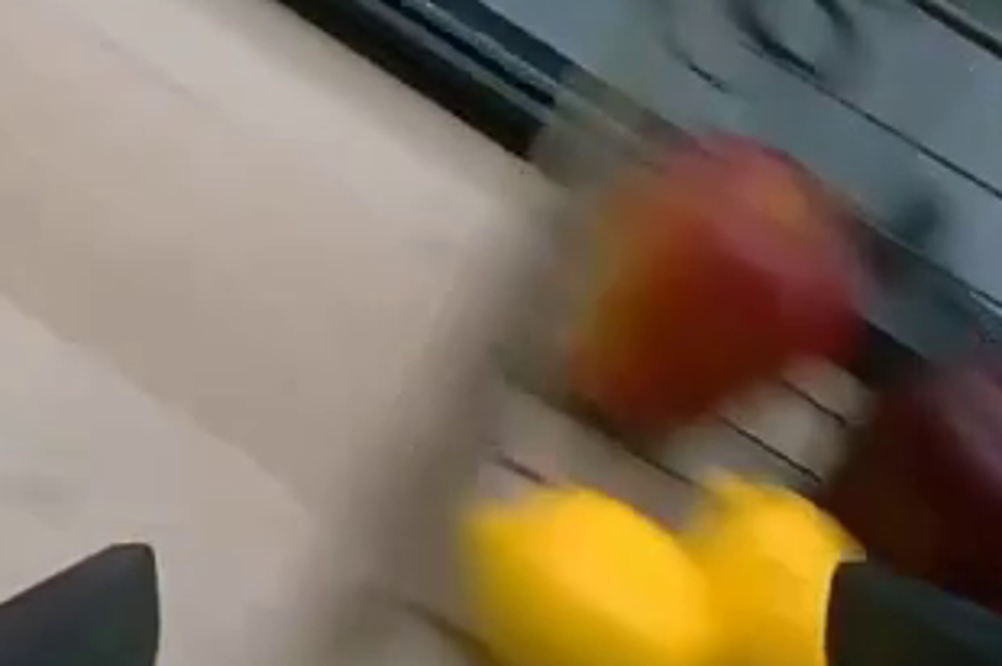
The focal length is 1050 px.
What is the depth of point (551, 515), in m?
0.269
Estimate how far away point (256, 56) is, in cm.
36.3
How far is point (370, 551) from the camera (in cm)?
29.1
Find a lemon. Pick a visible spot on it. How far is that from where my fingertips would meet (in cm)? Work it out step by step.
Where the fingertips would meet: at (513, 591), depth ≈ 10.9 cm
Lemon: at (589, 596), depth ≈ 25.7 cm
Forward = object depth - fingertip depth = 25.7 - 10.9 = 14.8 cm
Right of the fingertips ≈ 3.3 cm
Down from the fingertips ≈ 2.7 cm
Distance = √(forward² + right² + down²) = √(14.8² + 3.3² + 2.7²) = 15.4 cm
